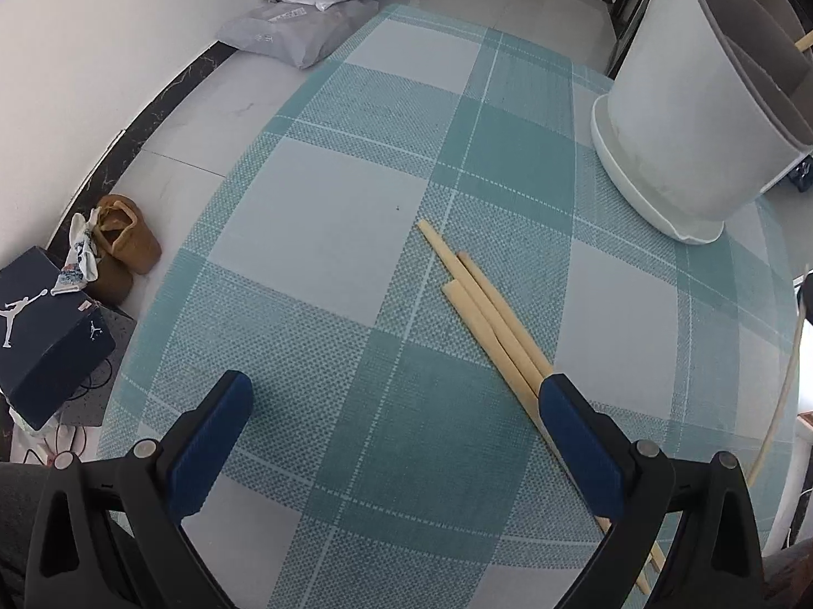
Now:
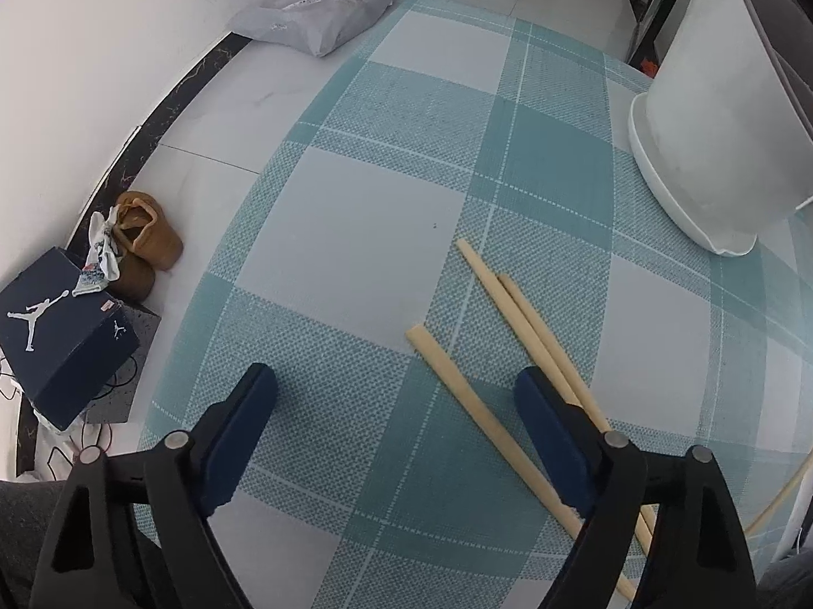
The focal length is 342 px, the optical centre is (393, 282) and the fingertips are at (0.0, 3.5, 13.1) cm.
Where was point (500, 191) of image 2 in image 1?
[461, 178]
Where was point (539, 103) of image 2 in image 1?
[504, 103]
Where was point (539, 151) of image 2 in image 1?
[501, 145]
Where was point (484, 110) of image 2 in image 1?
[450, 107]
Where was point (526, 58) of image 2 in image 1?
[494, 63]
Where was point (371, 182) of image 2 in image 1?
[342, 169]
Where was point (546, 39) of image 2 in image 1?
[516, 47]
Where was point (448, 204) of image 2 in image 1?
[410, 190]
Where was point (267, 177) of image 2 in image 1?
[243, 163]
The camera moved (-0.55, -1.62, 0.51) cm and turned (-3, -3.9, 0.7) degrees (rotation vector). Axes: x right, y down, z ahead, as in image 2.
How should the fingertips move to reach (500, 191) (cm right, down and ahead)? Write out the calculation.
In image 1: (461, 178)
Lens distortion: small
Without the rotation = (461, 178) rotated by (3, 3.9, -0.7) degrees = (486, 155)
Shift in y = 155 - 191 = -36 px
Pixels from centre = 155 - 282 = -127 px
Depth = (focal length · move down - pixels from centre · move ahead) / shift = (342 · (-1.62) - (-127) · 0.51) / (-36) = (-554.04 - (-64.77)) / (-36) = -489.27 / (-36) = 13.6 cm
Right of the camera ≈ 4.5 cm
Down from the camera ≈ -3.9 cm
Offset = (right, down, depth) - fingertips = (4.5, -3.9, 13.6) - (0.0, 3.5, 13.1) = (4.5, -7.4, 0.5) cm
Between the fingers? no
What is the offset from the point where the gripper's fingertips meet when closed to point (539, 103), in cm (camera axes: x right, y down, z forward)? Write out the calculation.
In image 1: (504, 103)
Lens distortion: significant, but it mostly cancels in the depth
Without the rotation = (504, 103) rotated by (3, 3.9, -0.7) degrees = (532, 73)
Shift in y = 73 - 103 = -30 px
Pixels from centre = 73 - 282 = -209 px
Depth = (focal length · move down - pixels from centre · move ahead) / shift = (342 · (-1.62) - (-209) · 0.51) / (-30) = (-554.04 - (-106.59)) / (-30) = -447.45 / (-30) = 14.9 cm
Right of the camera ≈ 7.7 cm
Down from the camera ≈ -9.4 cm
Offset = (right, down, depth) - fingertips = (7.7, -9.4, 14.9) - (0.0, 3.5, 13.1) = (7.7, -12.9, 1.8) cm
Between the fingers? no
